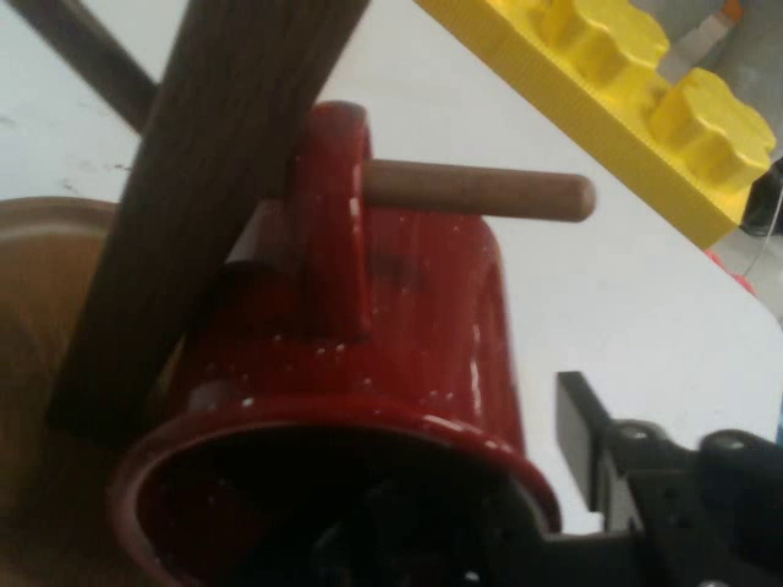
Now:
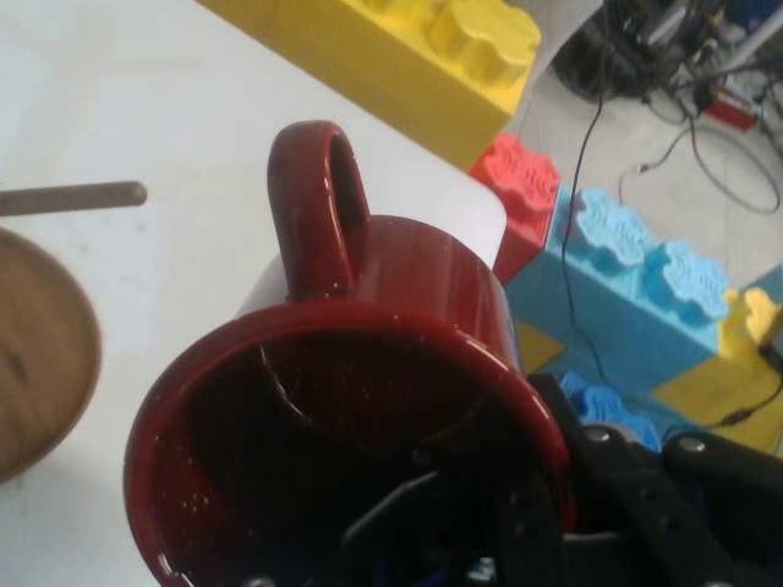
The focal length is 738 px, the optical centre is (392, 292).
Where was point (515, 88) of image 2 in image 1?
[741, 196]
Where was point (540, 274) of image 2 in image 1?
hidden
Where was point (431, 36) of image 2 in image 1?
[650, 122]
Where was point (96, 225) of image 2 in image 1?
hidden
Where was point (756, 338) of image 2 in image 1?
out of view
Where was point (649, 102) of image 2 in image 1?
out of view
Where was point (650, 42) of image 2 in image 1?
out of view
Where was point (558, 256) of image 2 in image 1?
hidden
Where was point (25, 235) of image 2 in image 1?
hidden
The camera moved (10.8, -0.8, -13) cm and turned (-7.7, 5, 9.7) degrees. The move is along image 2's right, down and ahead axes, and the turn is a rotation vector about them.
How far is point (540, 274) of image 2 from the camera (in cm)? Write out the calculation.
Same point in image 1: hidden, so can't triangulate
Depth by eye ≈ 103.6 cm
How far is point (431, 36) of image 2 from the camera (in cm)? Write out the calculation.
Same point in image 1: (650, 122)
Lens distortion: small
Corrected for the turn = (650, 122) rotated by (7.7, -5, -9.7) degrees = (549, -18)
Parallax in x = 549 - 431 = 118 px
Pixels from centre = 549 - 392 = 157 px
Depth = (focal length × move right - pixels from centre × move ahead) / parallax = (738 × 10.8 - 157 × (-13)) / 118 = (7970.4 - (-2041)) / 118 = 10011.4 / 118 = 84.8 cm
